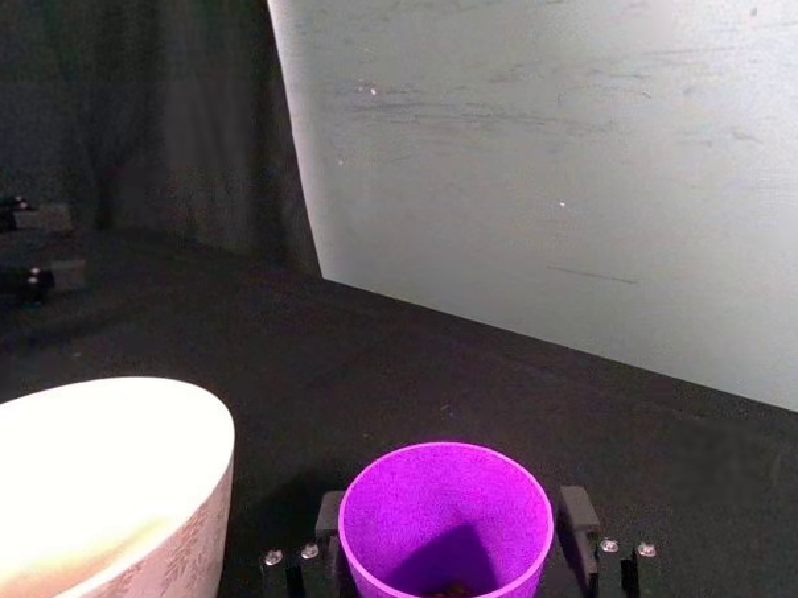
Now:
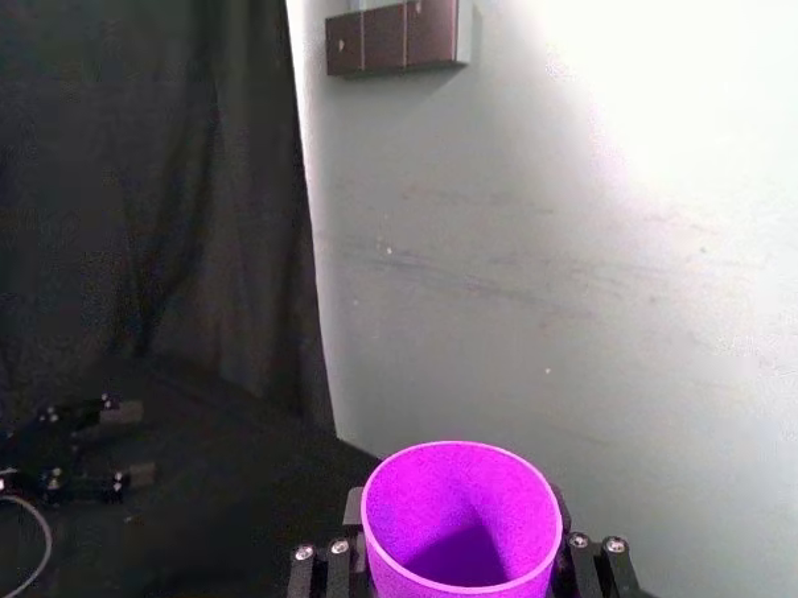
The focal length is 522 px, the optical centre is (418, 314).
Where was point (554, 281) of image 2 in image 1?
[567, 91]
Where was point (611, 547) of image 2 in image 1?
on the gripper
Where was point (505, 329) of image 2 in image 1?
[511, 162]
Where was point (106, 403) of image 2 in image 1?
[21, 204]
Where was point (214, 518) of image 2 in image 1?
[178, 353]
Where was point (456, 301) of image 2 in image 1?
[453, 139]
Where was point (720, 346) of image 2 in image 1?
[772, 137]
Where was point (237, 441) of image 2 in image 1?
[207, 286]
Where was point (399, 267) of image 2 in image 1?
[386, 109]
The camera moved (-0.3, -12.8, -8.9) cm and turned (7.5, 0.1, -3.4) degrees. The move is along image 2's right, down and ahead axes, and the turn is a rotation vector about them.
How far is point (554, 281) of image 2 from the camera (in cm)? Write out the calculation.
Match in image 1: (567, 91)
Lens distortion: small
With the camera's turn undone = (567, 91) rotated by (-7.5, -0.1, 3.4) degrees = (570, 177)
Disparity in y = 177 - 281 = -104 px
Pixels from centre = 177 - 314 = -137 px
Depth = (focal length · move down - pixels from centre · move ahead) / disparity = (522 · (-12.8) - (-137) · (-8.9)) / (-104) = (-6681.6 - 1219.3) / (-104) = -7900.9 / (-104) = 76.0 cm
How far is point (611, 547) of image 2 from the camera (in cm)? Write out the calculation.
Match in image 1: it moves with the camera, so can't triangulate
Depth ≈ 13.5 cm
